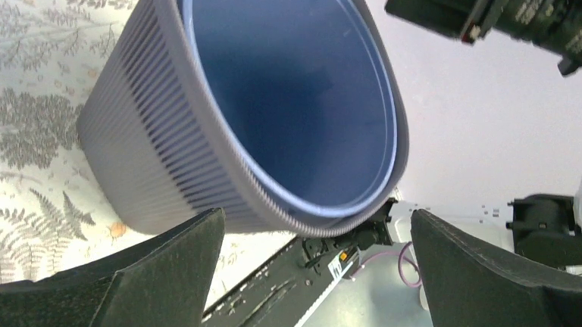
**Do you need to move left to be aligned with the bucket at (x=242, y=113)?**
Yes

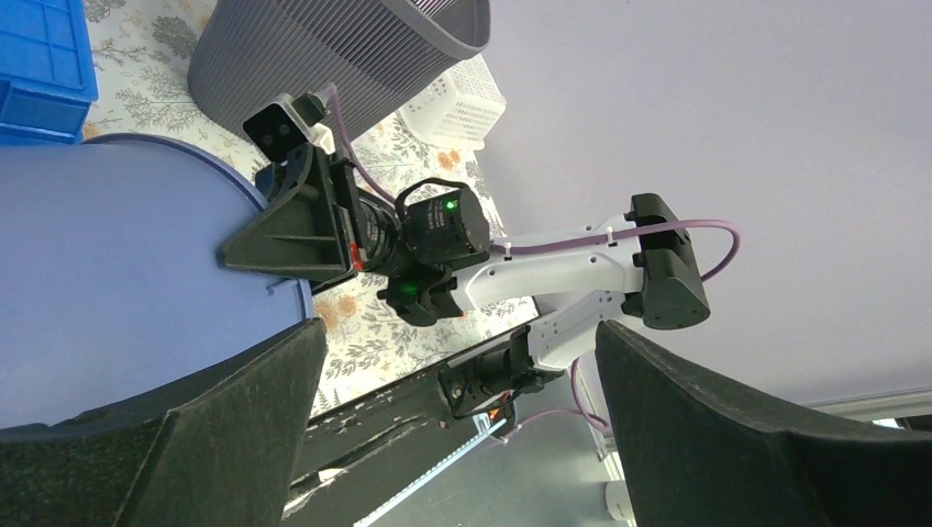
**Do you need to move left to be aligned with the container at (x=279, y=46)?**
Yes

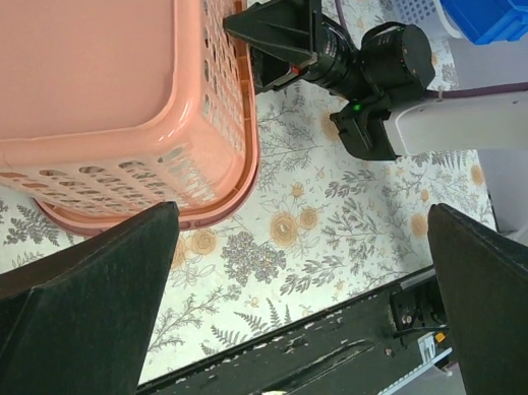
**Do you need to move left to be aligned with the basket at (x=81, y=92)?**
Yes

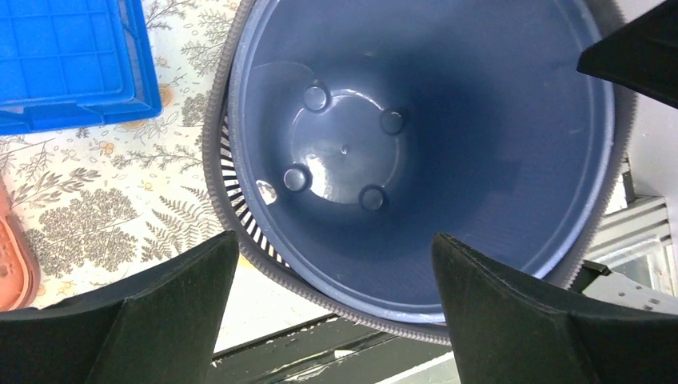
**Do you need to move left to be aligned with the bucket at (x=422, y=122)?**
No

